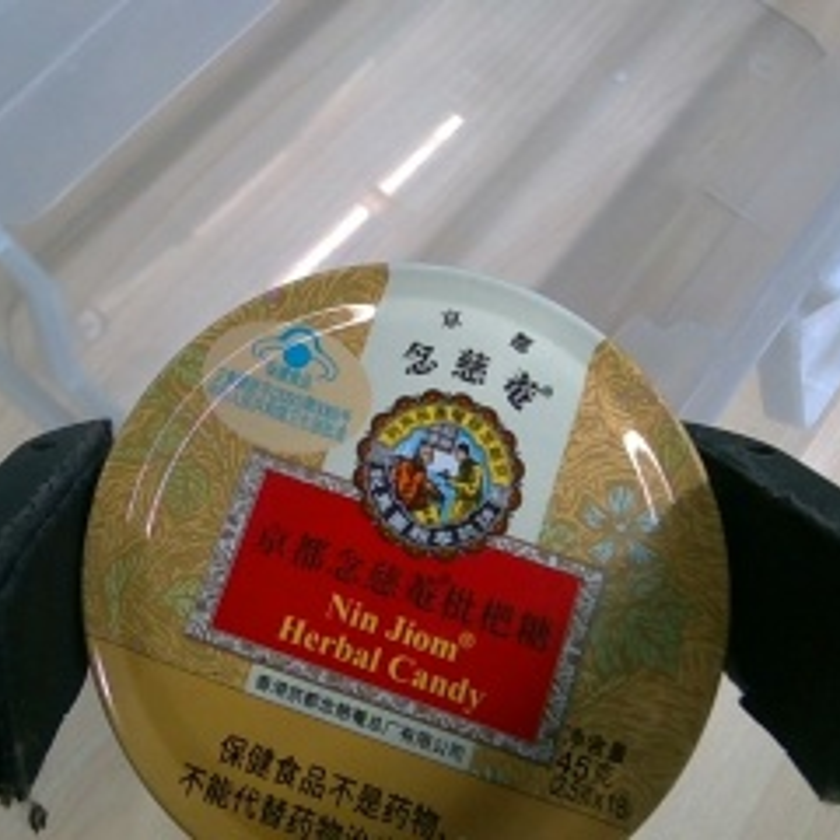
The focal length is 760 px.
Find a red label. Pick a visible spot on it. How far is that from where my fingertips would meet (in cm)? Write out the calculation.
Where the fingertips would meet: pixel (387, 471), depth ≈ 11.4 cm
Red label: pixel (442, 631), depth ≈ 7.7 cm
Ahead = object depth - fingertip depth = 7.7 - 11.4 = -3.7 cm
Right of the fingertips ≈ 0.3 cm
Down from the fingertips ≈ 1.4 cm
Distance = √(ahead² + right² + down²) = √((-3.7)² + 0.3² + 1.4²) = 4.0 cm
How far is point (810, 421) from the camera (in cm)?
19.9
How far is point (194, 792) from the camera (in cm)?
7.7
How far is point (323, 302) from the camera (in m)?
0.079
